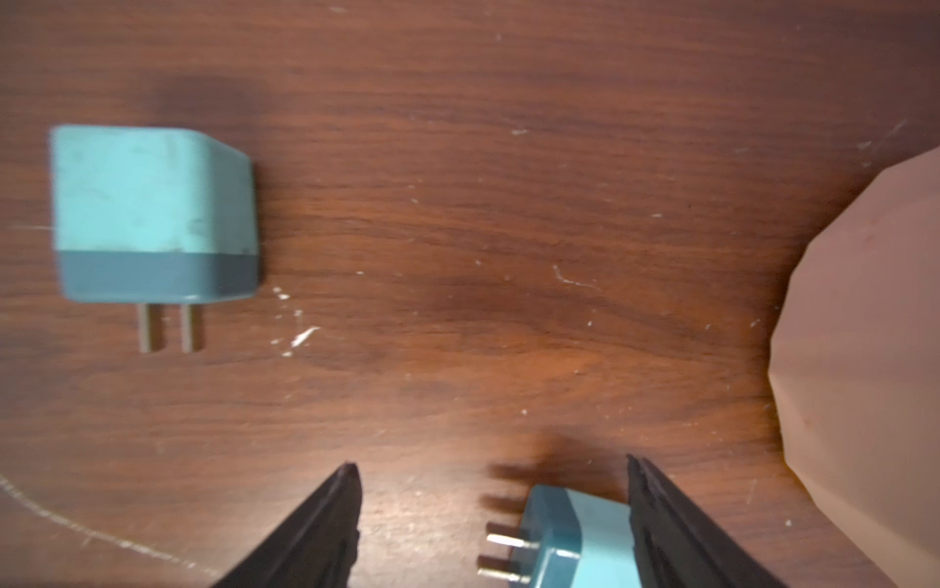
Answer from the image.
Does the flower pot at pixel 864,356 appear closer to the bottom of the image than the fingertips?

No.

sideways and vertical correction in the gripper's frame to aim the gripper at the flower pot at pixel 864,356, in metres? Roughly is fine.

It's 0.11 metres to the right and 0.03 metres up.

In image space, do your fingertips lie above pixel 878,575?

Yes.

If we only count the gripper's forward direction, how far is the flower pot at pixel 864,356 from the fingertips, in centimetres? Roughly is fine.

Looks like 2 centimetres.

